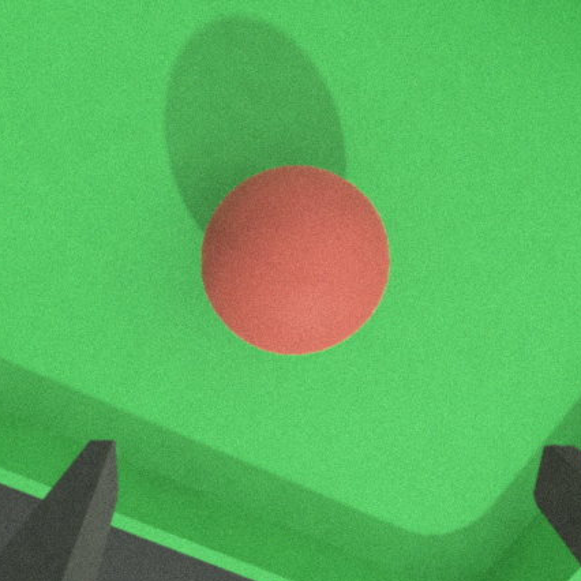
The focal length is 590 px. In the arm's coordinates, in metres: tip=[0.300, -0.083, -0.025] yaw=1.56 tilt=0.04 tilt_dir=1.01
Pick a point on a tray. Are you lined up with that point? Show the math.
Tray: at (85, 313)
Going straight down, the gripper lands at: (286, 340)
Error right in the image ≈ -0.066 m
Error up in the image ≈ -0.011 m, after correcting for the viewing angle (in raw pixels, the point is above the landing spot)
Image right, in the arm's axes = (cos(yaw), sin(yaw)) = (cos(1.56), sin(1.56)) = (0.011, 1.000)
Image up, in the arm's axes = (-sin(yaw), cos(yaw)) = (-1.000, 0.011)
Move = error right × image right + error up × image up = -0.066 × (0.011, 1.000) + (-0.011) × (-1.000, 0.011) = (0.010, -0.066) m
New position = tip + move = (0.300, -0.083) + (0.010, -0.066) = (0.310, -0.149) m
Length of the move = √(0.010² + (-0.066)²) = 0.067 m
Lined up (within 0.02 m)? 0.067 ≥ 0.02, so no
